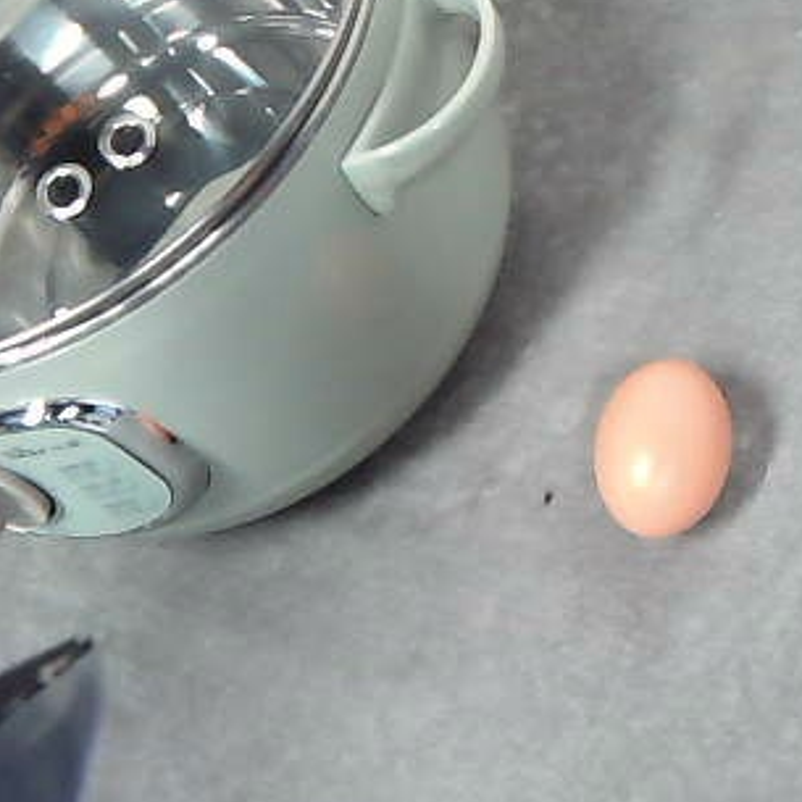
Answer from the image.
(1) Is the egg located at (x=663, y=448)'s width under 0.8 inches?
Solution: no
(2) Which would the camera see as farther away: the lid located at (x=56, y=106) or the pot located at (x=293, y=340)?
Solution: the lid
